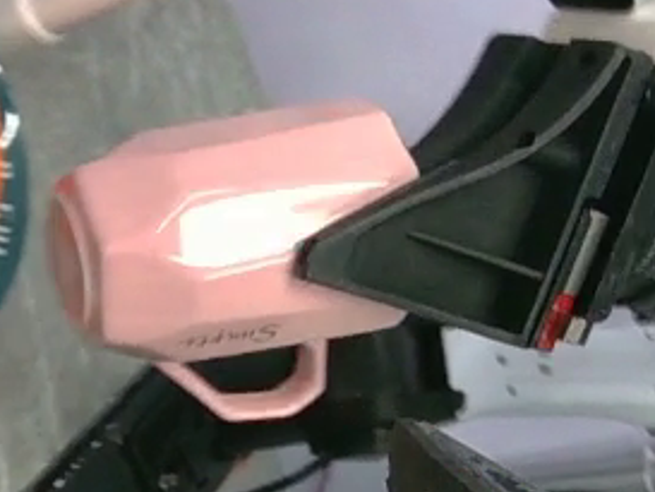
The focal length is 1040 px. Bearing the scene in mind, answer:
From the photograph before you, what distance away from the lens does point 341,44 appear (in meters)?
0.835

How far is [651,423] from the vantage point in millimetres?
655

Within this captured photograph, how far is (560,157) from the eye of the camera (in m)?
0.350

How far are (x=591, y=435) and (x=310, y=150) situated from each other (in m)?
0.581

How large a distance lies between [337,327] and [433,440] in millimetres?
217

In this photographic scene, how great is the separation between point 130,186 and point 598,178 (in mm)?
150

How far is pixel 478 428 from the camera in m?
0.871

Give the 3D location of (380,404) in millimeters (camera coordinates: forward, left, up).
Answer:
(558, -26, -84)

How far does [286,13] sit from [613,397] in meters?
0.391

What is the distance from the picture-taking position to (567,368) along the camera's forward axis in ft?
2.041

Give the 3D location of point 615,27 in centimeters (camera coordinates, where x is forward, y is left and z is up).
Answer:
(38.3, -9.5, 7.4)

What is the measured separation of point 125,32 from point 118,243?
39.7 cm

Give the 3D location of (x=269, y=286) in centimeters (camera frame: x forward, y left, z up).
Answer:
(32.8, 1.9, -1.3)

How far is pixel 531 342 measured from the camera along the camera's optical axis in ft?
1.160

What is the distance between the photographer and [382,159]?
13.63 inches

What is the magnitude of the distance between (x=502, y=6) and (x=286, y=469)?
0.368 m

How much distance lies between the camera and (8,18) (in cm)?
49.9

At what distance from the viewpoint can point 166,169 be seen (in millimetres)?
321
